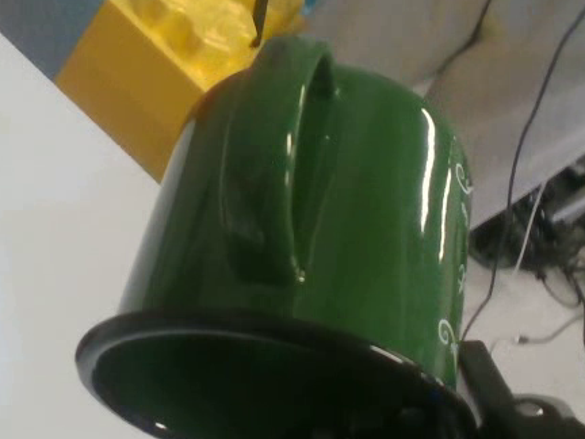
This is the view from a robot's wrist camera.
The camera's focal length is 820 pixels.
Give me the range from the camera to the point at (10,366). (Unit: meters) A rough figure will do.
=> 0.47
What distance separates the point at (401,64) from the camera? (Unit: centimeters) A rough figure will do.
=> 108
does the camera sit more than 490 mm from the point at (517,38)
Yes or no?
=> Yes.
